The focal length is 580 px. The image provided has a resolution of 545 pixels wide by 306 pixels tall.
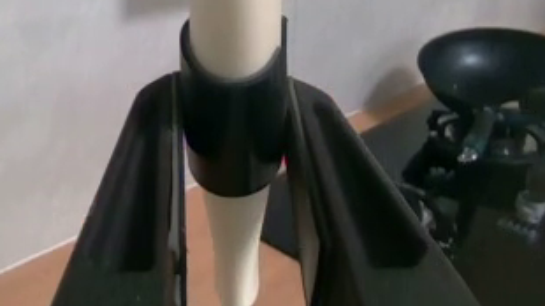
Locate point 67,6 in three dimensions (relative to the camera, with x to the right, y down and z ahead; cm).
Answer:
(-25.3, -18.2, 67.2)

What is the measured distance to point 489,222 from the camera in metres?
0.860

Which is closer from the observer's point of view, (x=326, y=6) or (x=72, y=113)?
(x=72, y=113)

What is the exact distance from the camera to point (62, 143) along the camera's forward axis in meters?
0.735

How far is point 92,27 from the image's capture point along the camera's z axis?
70.8 centimetres

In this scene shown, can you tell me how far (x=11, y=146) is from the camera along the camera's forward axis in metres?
0.676

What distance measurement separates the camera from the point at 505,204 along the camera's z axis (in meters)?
0.905

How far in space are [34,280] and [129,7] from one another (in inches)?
14.71

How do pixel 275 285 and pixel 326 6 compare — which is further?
pixel 326 6

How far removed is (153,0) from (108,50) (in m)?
0.097

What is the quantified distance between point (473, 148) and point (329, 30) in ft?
1.116

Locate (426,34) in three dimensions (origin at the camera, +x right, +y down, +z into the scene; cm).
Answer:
(33.9, -26.9, 133.4)

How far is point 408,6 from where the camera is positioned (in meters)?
1.236

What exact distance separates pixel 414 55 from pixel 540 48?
257 millimetres

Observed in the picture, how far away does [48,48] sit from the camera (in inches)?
26.45

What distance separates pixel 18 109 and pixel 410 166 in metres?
0.633

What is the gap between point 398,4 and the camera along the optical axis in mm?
1200

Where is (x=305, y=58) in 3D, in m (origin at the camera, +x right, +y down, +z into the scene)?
(0.054, -0.171, 1.041)

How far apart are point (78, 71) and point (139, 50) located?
101mm

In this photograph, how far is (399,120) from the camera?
119.8cm
